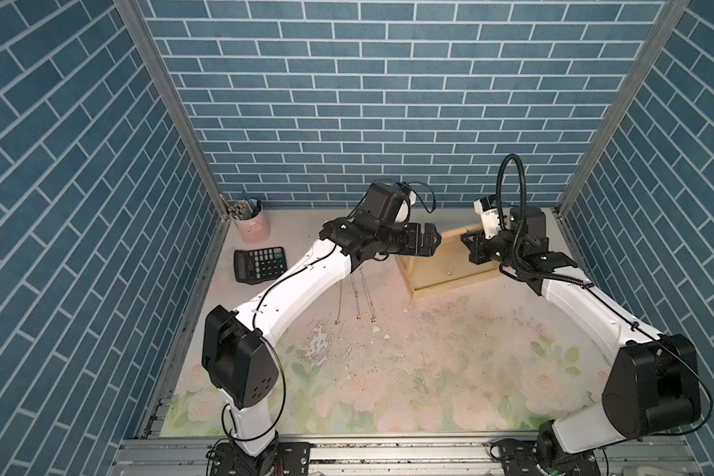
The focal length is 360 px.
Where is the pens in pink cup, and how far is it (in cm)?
(242, 210), 98.9 cm
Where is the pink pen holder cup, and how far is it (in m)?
(256, 230), 1.077 m
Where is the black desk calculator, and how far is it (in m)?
(251, 265), 1.050 m
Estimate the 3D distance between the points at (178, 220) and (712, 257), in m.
1.261
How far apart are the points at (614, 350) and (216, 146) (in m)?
1.099
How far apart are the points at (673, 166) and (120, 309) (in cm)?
126.3
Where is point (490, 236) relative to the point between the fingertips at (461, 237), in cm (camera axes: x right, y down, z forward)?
4.2, -0.1, -9.4
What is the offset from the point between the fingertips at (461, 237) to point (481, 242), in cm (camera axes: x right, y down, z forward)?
1.9, 1.3, -10.4
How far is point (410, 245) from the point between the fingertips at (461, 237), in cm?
22.1
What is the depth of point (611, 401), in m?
0.480
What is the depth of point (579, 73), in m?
0.909
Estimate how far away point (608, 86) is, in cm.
93.8
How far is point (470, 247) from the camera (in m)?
0.837
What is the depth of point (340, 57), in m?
0.875
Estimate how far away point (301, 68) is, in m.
0.892
